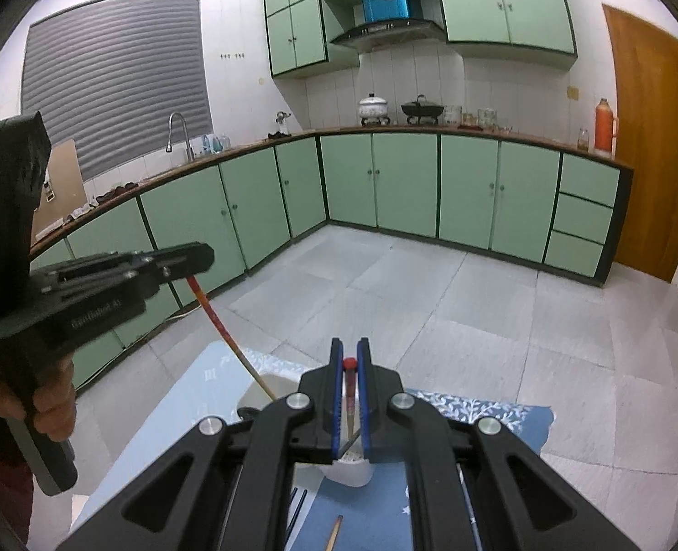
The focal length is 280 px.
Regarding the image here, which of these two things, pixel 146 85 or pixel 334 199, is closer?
pixel 146 85

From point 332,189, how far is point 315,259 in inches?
25.35

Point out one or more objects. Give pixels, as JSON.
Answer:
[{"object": "blue mat", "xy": [378, 524]}]

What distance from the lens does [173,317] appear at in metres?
1.42

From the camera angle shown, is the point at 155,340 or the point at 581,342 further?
the point at 155,340

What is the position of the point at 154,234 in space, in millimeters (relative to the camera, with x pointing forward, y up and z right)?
(1208, 215, -956)

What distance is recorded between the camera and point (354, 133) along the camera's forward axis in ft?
5.77

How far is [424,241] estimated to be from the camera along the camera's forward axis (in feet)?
6.19

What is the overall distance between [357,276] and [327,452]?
155.6cm

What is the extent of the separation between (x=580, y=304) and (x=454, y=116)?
1.33 metres

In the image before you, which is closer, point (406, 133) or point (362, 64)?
point (406, 133)

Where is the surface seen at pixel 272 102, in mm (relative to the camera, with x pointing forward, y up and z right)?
(2100, 1541, -608)

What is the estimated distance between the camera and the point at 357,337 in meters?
1.21

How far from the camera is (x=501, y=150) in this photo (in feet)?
4.06

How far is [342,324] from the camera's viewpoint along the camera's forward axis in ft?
4.24

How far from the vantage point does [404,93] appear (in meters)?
1.85

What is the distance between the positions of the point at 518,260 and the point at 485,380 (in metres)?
0.96

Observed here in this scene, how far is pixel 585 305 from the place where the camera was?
3.578 feet
